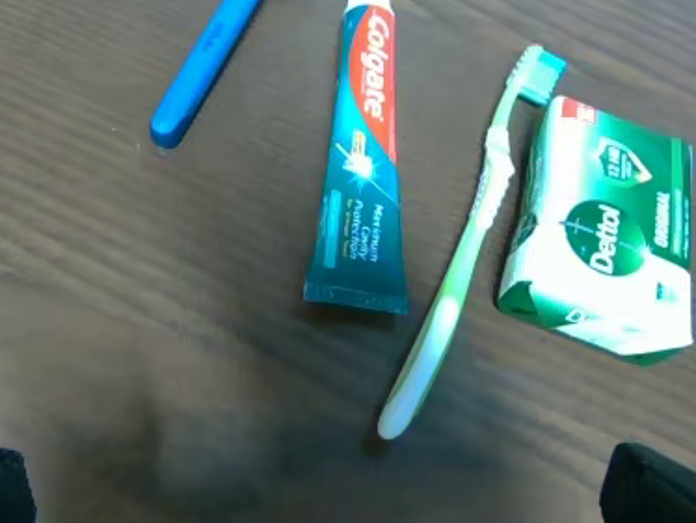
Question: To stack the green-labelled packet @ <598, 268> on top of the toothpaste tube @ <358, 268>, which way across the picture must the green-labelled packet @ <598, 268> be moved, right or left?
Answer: left

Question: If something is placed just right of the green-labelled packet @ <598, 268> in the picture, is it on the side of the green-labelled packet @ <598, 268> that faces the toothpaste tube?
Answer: no

